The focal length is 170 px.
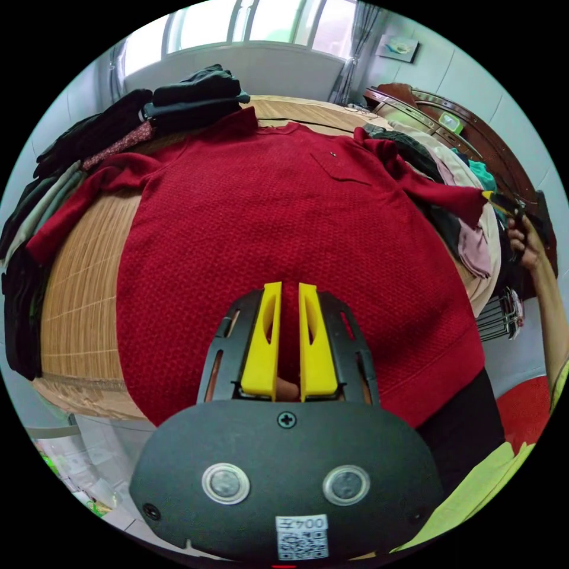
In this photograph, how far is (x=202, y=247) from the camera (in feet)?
0.747

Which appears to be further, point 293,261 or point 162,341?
point 293,261

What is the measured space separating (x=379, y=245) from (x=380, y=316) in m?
0.141

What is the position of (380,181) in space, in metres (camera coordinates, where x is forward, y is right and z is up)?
(0.384, 0.277, 0.323)

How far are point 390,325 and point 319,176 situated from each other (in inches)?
14.01

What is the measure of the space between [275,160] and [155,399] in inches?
20.69

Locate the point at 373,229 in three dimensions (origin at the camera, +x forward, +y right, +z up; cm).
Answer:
(29.7, 17.4, 12.2)

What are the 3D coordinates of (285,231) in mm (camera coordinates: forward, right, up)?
(262, -3, 96)

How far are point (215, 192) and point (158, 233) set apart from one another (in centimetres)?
13.5

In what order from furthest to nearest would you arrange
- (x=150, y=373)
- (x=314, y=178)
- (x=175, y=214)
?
(x=314, y=178), (x=175, y=214), (x=150, y=373)

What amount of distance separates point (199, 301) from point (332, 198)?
319mm

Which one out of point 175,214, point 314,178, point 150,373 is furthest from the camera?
point 314,178

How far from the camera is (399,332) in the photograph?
22.3 cm

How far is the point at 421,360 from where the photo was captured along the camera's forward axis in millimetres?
215

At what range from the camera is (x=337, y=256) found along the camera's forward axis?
0.840 ft

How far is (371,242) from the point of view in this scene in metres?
0.282

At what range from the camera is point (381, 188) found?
0.373 m

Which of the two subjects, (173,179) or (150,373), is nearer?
(150,373)

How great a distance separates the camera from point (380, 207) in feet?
1.097

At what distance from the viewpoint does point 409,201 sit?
14.54 inches

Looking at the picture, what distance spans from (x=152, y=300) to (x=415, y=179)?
2.920ft

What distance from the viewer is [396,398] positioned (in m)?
0.189

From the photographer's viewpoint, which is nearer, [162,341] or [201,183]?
[162,341]
